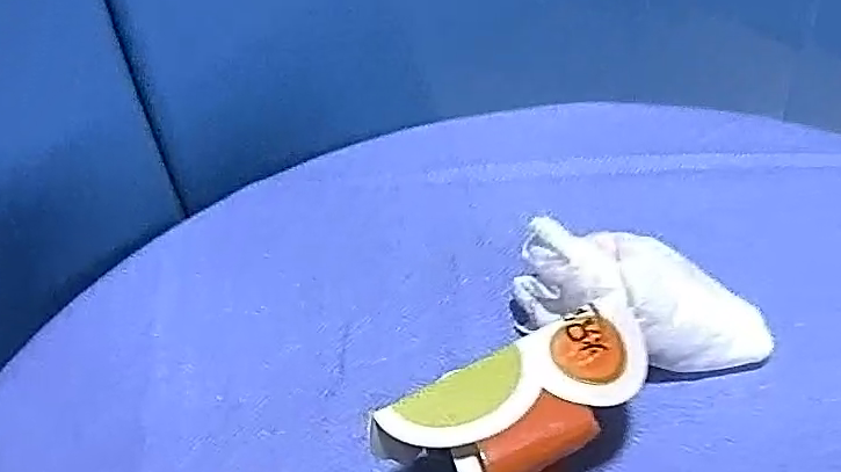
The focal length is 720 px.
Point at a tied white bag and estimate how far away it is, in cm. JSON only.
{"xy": [664, 304], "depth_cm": 20.5}
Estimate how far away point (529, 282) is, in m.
0.228
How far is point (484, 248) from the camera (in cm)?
25.4
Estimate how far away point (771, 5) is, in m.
0.638
